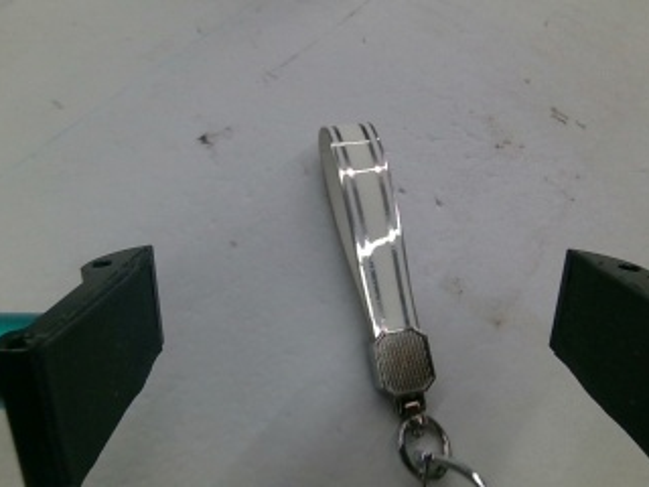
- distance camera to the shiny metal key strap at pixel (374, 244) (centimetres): 13.8
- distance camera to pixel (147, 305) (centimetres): 8.9
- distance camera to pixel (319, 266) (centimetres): 15.0
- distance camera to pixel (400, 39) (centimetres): 20.4
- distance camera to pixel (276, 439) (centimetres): 12.5
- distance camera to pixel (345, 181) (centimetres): 14.3
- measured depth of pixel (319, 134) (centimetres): 15.8
